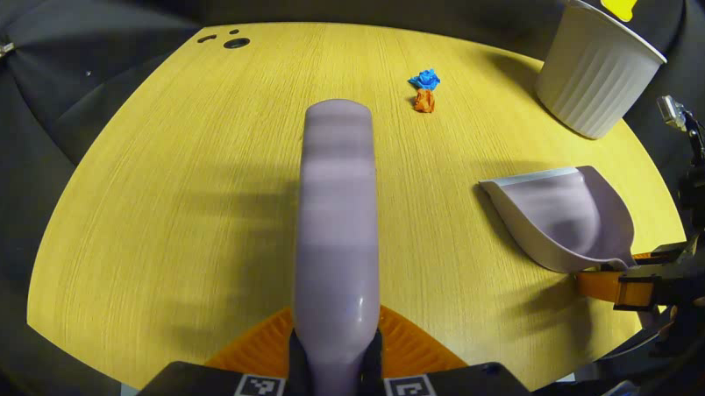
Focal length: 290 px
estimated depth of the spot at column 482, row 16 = 43.8 cm
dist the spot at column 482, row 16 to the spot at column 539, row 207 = 48.6 cm
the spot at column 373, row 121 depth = 34.4 cm
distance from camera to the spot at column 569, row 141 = 38.2 cm
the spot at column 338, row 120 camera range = 14.6 cm
